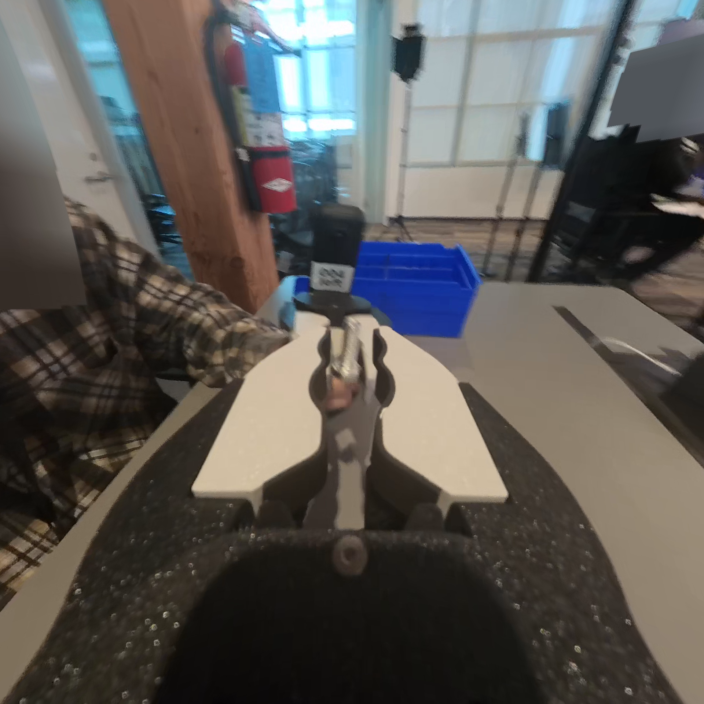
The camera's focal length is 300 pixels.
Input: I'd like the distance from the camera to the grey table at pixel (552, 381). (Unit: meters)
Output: Around 0.402 meters
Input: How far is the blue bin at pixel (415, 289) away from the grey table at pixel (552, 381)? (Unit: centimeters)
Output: Around 22.6 centimeters
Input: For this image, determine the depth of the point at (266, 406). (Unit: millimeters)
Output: Around 84 millimeters
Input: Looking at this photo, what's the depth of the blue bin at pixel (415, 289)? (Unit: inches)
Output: Around 17.5 inches
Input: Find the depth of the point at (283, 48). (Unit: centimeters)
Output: Around 63.1 centimeters
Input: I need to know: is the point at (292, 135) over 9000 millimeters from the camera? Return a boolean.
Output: False
